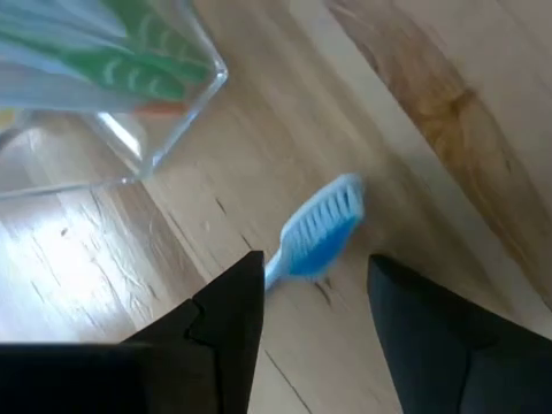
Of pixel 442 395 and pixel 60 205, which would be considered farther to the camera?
pixel 60 205

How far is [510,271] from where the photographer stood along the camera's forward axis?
0.300ft

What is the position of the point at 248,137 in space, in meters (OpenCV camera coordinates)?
(-0.008, -0.021, 0.115)

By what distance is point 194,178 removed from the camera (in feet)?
0.414

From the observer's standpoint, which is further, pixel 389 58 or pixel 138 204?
pixel 138 204

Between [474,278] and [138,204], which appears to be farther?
[138,204]

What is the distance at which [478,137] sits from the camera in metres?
0.090

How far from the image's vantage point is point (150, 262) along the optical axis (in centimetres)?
14.1

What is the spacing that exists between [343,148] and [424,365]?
0.058 meters

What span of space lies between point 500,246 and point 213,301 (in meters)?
0.072

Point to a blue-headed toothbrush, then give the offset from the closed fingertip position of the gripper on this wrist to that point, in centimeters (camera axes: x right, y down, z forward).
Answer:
(315, 230), offset (-0.1, -1.3, -0.5)

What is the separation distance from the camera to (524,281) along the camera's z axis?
0.296 feet

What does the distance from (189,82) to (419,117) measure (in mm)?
72

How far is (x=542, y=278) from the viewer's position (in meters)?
0.089

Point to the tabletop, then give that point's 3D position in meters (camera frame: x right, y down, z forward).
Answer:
[466, 137], at (0.047, -0.017, 0.091)

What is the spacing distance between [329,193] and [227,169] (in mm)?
36

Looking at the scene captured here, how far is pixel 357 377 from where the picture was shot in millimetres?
113

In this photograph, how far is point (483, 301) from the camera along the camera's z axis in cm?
9.5

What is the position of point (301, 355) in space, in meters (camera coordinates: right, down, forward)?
(0.008, 0.048, 0.120)
